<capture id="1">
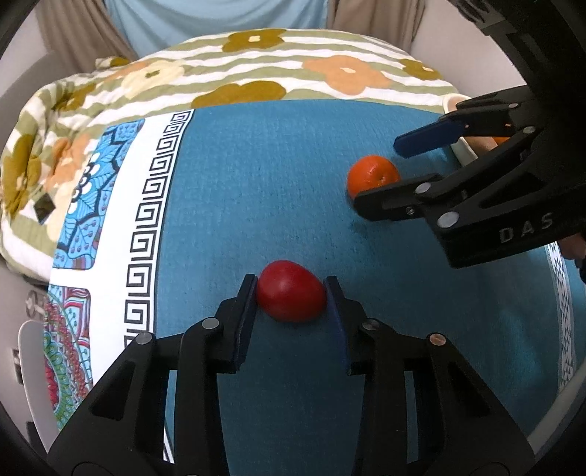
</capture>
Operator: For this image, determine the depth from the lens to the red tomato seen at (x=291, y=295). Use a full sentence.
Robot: From the look of it, the red tomato seen at (x=291, y=295) is 10.0cm from the camera.
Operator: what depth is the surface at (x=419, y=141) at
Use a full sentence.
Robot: The z-distance from the camera to the surface at (x=419, y=141) is 14.1cm.
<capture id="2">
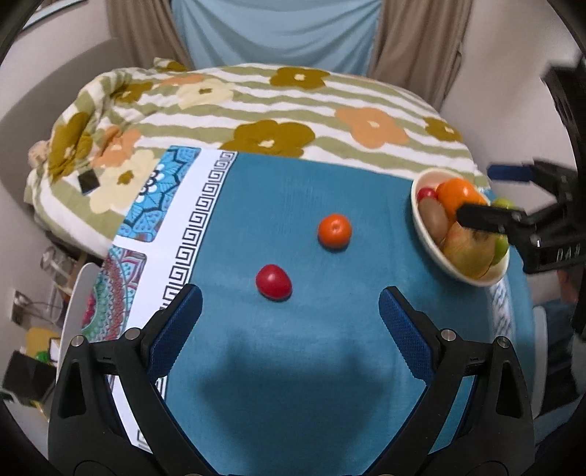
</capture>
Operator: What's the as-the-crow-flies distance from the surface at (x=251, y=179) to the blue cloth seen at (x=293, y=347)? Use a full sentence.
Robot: The segment joining the surface at (x=251, y=179) and the blue cloth seen at (x=293, y=347) has a length of 21.8cm.
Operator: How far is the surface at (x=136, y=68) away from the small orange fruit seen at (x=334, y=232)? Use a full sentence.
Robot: The Euclidean distance from the surface at (x=136, y=68) to the small orange fruit seen at (x=334, y=232) measures 152.2cm.
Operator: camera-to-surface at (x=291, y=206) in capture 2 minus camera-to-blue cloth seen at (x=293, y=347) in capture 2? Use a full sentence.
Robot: Relative to the camera, the surface at (x=291, y=206) in capture 2 is deeper than the blue cloth seen at (x=293, y=347) in capture 2 by 9.2cm.
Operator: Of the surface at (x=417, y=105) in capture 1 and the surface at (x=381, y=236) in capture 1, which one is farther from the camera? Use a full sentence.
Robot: Looking at the surface at (x=381, y=236) in capture 1 and the surface at (x=417, y=105) in capture 1, the one further back is the surface at (x=417, y=105) in capture 1.
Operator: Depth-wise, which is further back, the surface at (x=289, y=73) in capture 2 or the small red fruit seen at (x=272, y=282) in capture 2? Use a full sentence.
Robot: Comparing how far the surface at (x=289, y=73) in capture 2 and the small red fruit seen at (x=272, y=282) in capture 2 are from the camera, the farther is the surface at (x=289, y=73) in capture 2.
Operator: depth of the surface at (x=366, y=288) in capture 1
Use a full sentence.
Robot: The distance between the camera and the surface at (x=366, y=288) in capture 1 comes out to 13.0cm.
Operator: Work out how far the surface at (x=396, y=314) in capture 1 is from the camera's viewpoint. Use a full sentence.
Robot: From the look of it, the surface at (x=396, y=314) in capture 1 is 12.3cm from the camera.
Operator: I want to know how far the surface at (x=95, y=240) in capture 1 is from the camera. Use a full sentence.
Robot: The surface at (x=95, y=240) in capture 1 appears at a camera distance of 13.2cm.
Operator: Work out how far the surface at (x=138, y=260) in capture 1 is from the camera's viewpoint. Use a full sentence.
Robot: The surface at (x=138, y=260) in capture 1 lies at roughly 13.0cm from the camera.
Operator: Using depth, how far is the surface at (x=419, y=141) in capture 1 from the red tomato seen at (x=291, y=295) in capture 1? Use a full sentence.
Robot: Taking depth into account, the surface at (x=419, y=141) in capture 1 and the red tomato seen at (x=291, y=295) in capture 1 are 14.3cm apart.
